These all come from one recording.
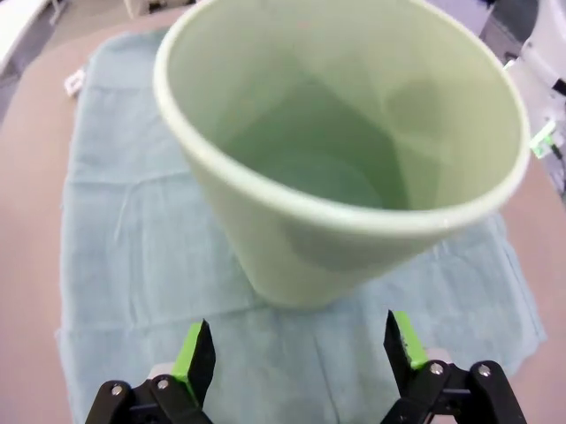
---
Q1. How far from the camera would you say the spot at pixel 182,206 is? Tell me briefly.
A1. 8.6 in, roughly.

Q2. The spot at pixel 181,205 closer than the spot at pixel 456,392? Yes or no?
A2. No.

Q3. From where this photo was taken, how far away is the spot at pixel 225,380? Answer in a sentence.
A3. It's about 6.8 in away.

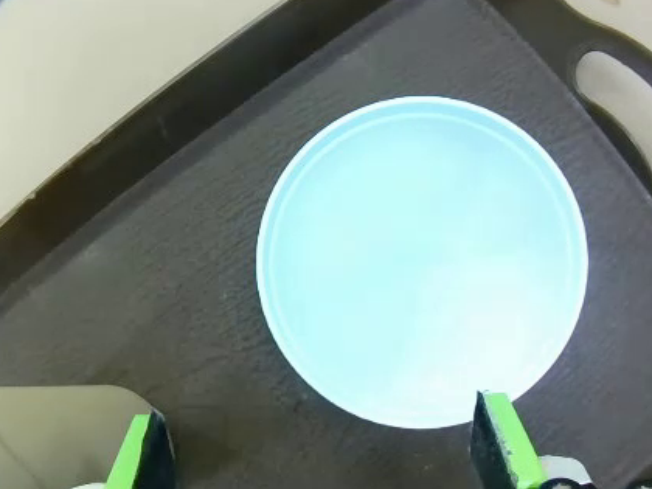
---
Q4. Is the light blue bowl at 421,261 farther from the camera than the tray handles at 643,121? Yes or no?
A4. No.

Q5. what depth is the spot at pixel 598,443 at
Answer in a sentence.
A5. Its depth is about 8.7 in.

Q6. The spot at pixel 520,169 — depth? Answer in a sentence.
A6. The camera is 7.5 in from the spot at pixel 520,169.

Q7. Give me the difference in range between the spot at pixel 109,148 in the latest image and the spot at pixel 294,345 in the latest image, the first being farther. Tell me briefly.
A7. by 2.3 in

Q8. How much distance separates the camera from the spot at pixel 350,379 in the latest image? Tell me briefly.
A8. 7.3 in, roughly.

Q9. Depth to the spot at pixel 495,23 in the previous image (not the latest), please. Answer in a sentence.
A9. It's 90.4 in away.

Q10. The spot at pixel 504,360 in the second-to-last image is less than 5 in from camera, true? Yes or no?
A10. No.

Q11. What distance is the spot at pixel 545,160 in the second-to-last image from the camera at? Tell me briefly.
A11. Close to 17.2 in.

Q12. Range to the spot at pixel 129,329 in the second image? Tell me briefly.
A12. 9.9 in from the camera.

